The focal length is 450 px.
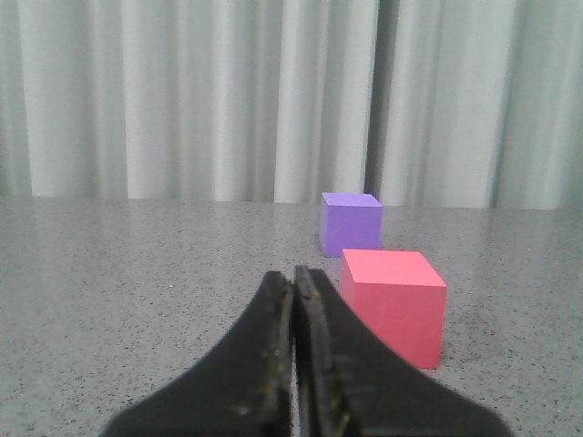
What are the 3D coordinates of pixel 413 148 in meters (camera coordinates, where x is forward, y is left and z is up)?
(0.734, -0.198, 0.081)

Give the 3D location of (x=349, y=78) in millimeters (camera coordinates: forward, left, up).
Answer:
(682, -87, 182)

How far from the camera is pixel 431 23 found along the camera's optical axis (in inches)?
27.18

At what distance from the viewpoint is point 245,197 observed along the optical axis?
0.727 metres

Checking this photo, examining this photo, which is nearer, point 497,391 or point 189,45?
point 497,391

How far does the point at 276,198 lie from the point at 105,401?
18.82 inches

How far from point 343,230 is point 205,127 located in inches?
12.73

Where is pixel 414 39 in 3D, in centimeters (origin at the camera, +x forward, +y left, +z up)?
(67.5, -18.3, 23.8)

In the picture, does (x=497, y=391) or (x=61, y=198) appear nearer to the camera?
(x=497, y=391)

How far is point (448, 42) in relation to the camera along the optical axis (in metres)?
0.706

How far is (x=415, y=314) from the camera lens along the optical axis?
28.8 cm

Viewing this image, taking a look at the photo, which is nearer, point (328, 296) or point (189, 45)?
point (328, 296)

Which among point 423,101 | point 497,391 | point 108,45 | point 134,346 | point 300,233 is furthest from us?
point 423,101

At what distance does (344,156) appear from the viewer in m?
0.711

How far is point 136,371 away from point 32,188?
0.502 m

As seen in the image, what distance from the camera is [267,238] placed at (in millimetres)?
539

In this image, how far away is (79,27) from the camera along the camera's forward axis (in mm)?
658

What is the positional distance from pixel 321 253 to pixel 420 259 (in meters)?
0.180

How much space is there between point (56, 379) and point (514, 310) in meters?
0.349

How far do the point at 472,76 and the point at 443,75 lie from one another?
0.143 ft

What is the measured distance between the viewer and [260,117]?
2.323ft

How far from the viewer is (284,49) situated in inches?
26.01

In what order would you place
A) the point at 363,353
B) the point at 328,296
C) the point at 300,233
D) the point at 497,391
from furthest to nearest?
1. the point at 300,233
2. the point at 497,391
3. the point at 328,296
4. the point at 363,353
